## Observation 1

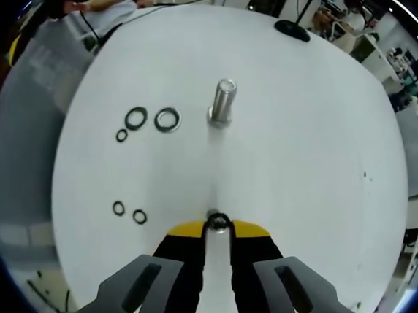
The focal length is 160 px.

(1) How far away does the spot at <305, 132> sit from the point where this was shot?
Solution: Maybe 0.202 meters.
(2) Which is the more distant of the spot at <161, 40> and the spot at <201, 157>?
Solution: The more distant is the spot at <161, 40>.
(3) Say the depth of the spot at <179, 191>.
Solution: Roughly 0.171 meters.
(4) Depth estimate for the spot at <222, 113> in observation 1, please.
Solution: Roughly 0.165 meters.
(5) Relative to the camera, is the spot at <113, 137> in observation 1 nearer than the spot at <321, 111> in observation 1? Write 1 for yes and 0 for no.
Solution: 1
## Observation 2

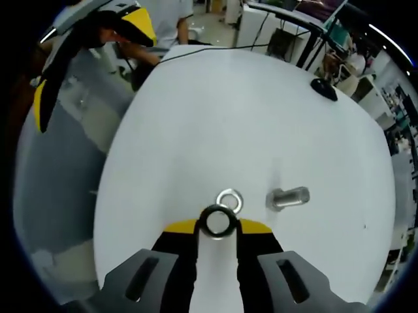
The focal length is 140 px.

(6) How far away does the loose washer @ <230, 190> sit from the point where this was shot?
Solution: It's 0.176 meters away.
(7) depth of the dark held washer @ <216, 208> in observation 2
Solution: 0.124 meters, roughly.
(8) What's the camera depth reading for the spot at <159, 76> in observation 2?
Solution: Roughly 0.253 meters.
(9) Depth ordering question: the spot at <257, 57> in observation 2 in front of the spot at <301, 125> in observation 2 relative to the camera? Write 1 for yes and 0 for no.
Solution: 0
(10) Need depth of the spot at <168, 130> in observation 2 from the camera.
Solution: Close to 0.204 meters.
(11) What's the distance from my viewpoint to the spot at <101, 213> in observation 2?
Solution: The camera is 0.153 meters from the spot at <101, 213> in observation 2.
